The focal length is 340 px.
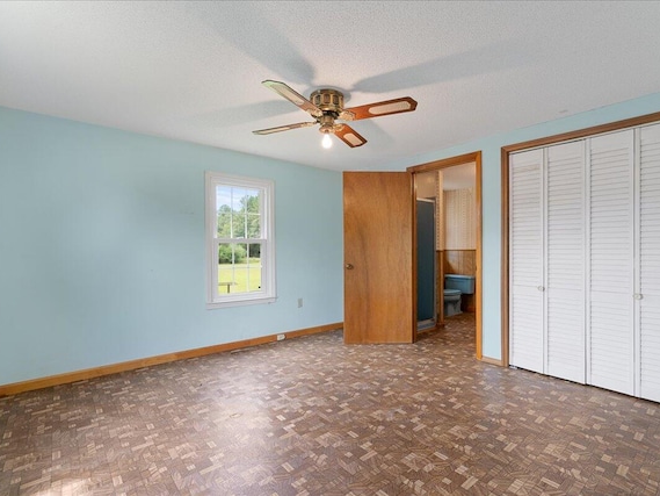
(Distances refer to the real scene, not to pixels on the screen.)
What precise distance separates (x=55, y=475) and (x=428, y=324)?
4.26m

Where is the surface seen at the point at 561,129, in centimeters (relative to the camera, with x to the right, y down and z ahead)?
(207, -105, 298)

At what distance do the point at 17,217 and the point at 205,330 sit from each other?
6.46ft

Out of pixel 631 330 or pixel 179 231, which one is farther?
pixel 179 231

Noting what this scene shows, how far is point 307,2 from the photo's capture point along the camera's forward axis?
1.63 metres

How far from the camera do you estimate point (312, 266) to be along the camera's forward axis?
4946mm

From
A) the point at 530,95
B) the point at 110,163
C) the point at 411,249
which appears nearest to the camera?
the point at 530,95

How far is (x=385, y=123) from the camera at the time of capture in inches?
124

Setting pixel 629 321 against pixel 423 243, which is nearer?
pixel 629 321

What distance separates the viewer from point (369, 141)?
3707 millimetres

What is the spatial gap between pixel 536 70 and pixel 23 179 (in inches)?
160

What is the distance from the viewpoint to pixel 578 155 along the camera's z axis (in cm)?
291

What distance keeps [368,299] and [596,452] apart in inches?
108

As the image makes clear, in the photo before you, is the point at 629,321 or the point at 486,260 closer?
the point at 629,321

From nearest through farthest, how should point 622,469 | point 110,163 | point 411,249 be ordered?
point 622,469 → point 110,163 → point 411,249

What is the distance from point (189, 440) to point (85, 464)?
534mm

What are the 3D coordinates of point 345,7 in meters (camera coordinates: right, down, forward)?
(0.08, -1.16, 1.65)

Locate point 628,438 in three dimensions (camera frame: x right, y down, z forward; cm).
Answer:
(184, 117, 205)

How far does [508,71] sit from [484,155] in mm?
1437

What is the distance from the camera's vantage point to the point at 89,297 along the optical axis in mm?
3278

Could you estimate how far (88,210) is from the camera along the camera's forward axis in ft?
10.8

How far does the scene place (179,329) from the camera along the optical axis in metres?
3.80

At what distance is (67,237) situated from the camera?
10.5 ft
